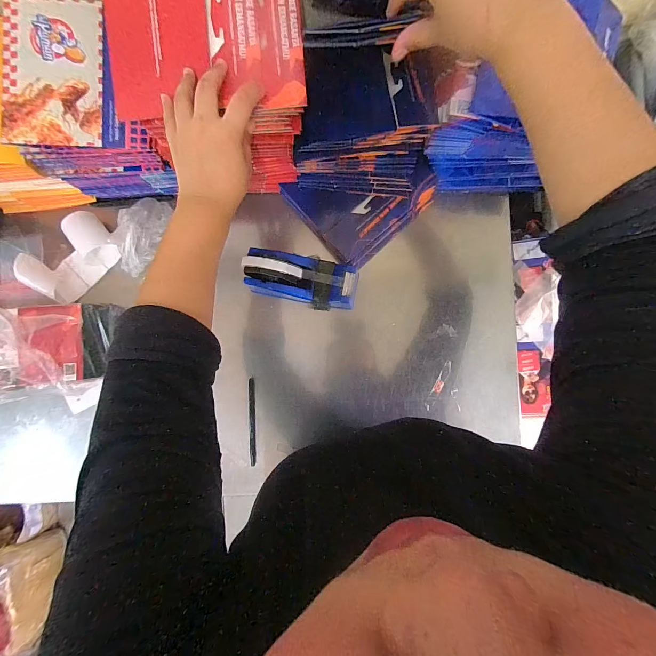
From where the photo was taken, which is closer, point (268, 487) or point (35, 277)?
point (268, 487)

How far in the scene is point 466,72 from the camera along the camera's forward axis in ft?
1.168

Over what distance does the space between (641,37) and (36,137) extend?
0.783 meters

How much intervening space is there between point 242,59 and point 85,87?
201 mm

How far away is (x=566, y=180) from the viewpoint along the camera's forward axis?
25.2 cm

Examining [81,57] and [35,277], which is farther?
[35,277]

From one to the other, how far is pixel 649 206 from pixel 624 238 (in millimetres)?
24

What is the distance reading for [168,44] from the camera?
0.323m

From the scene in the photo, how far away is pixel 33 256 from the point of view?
1.602ft

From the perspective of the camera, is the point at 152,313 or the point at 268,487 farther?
the point at 268,487

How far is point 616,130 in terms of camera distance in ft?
0.745

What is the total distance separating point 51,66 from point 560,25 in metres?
0.512

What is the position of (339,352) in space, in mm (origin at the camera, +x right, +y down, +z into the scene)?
(35, 75, 951)

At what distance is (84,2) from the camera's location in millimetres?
358

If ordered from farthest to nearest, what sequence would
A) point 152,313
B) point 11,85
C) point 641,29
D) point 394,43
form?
point 641,29
point 11,85
point 394,43
point 152,313

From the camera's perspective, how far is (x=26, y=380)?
1.452 feet

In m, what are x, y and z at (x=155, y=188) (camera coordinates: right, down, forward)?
(-0.260, -0.210, 0.465)

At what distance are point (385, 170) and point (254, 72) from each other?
0.197m

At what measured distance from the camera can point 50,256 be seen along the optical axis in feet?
1.697

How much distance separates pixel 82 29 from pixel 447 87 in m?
0.433

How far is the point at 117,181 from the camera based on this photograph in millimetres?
442

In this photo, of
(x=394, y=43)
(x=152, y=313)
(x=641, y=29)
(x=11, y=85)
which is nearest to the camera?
(x=152, y=313)

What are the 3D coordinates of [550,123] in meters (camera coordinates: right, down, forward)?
(0.177, -0.163, 0.245)
